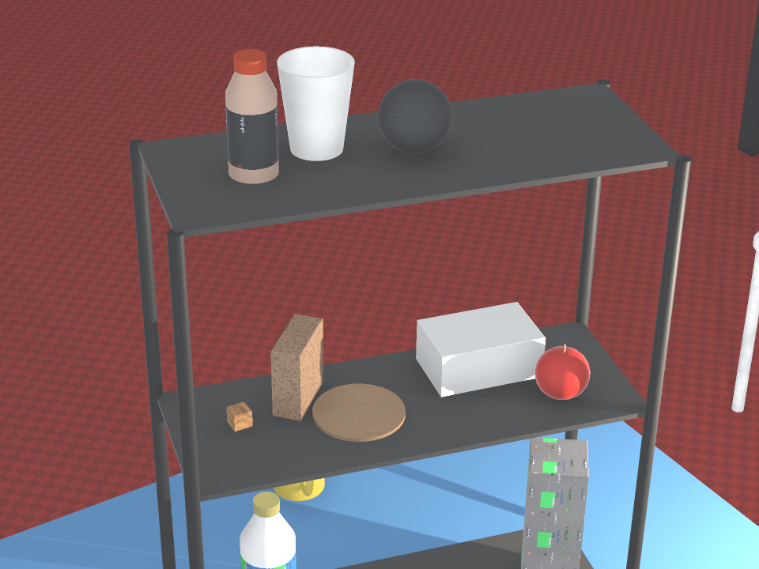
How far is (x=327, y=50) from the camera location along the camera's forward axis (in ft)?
5.14

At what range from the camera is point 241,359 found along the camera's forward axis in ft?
12.90

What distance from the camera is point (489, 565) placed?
6.491ft

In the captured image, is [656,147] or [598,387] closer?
[656,147]

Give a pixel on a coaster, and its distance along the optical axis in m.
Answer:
(358, 412), 1.723 m

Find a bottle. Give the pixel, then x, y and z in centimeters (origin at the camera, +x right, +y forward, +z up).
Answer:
(251, 120), at (-11.8, 149.0, 15.2)

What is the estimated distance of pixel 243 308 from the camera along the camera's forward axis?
412.9 centimetres

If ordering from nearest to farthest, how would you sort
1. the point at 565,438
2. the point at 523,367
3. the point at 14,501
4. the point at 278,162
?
1. the point at 278,162
2. the point at 523,367
3. the point at 565,438
4. the point at 14,501

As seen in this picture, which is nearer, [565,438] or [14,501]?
[565,438]

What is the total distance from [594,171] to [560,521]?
1.604ft

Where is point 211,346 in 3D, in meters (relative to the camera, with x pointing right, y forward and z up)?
(-0.416, 3.979, -0.154)

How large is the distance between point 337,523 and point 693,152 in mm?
3111

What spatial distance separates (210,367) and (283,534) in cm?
211.8

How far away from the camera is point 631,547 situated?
1835 millimetres

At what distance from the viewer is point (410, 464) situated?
2.16 metres

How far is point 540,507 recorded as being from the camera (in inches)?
72.84

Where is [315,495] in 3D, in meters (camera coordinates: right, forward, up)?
(-0.083, 2.097, -0.276)

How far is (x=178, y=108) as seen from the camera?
5.13 metres

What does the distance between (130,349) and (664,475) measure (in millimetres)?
2076
